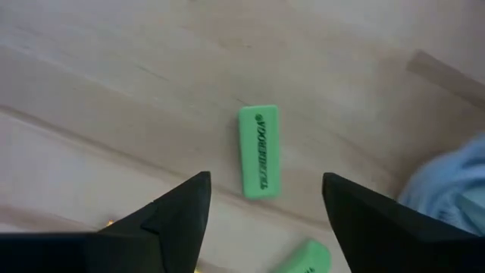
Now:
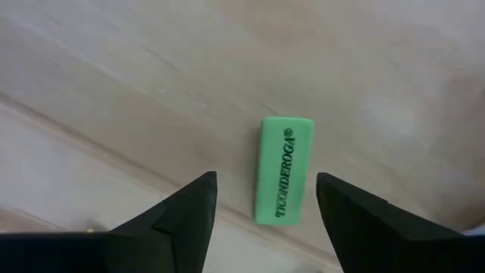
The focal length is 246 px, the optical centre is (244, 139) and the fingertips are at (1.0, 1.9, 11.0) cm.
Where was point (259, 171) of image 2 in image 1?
[241, 151]
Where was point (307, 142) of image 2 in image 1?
[275, 124]
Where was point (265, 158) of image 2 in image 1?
[244, 141]
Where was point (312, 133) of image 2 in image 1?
[278, 115]
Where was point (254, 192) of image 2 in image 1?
[240, 171]
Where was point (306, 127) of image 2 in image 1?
[273, 111]
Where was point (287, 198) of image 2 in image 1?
[267, 171]
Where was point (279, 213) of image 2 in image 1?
[263, 185]
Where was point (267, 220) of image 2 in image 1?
[255, 193]
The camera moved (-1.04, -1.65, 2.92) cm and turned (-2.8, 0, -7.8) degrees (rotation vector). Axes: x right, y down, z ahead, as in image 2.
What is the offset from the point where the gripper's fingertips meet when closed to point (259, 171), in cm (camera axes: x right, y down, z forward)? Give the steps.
Same point in image 1: (241, 151)
Lens distortion: small
Corrected for the turn = (241, 151) rotated by (2.8, 0, 7.8) degrees = (240, 138)
Shift in y = 138 - 171 = -33 px
Pixels from centre = 138 - 139 = -1 px
Depth = (focal length × move down - pixels from centre × move ahead) / shift = (246 × (-1.65) - (-1) × 2.92) / (-33) = (-405.9 - (-2.92)) / (-33) = -402.98 / (-33) = 12.2 cm
Right of the camera = (x - centre x) × depth / focal length = (259 - 244) × 12.2 / 246 = 0.7 cm
Down from the camera = (y - centre y) × depth / focal length = (171 - 139) × 12.2 / 246 = 1.6 cm
Offset = (right, down, depth) - fingertips = (0.7, 1.6, 12.2) - (1.0, 1.9, 11.0) = (-0.3, -0.3, 1.2) cm
If I closed now, would that point be between the fingertips? maybe
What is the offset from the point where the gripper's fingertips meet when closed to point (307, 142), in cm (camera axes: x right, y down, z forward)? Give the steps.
Same point in image 1: (275, 124)
Lens distortion: small
Corrected for the turn = (275, 124) rotated by (2.8, 0, 7.8) degrees = (278, 116)
Shift in x = 278 - 307 = -29 px
Pixels from centre = 278 - 244 = 34 px
Depth = (focal length × move right - pixels from centre × move ahead) / shift = (246 × (-1.04) - 34 × 2.92) / (-29) = (-255.84 - 99.28) / (-29) = -355.12 / (-29) = 12.2 cm
Right of the camera = (x - centre x) × depth / focal length = (307 - 244) × 12.2 / 246 = 3.1 cm
Down from the camera = (y - centre y) × depth / focal length = (142 - 139) × 12.2 / 246 = 0.1 cm
Offset = (right, down, depth) - fingertips = (3.1, 0.1, 12.2) - (1.0, 1.9, 11.0) = (2.1, -1.8, 1.2) cm
If I closed now, would that point be between the fingertips? no
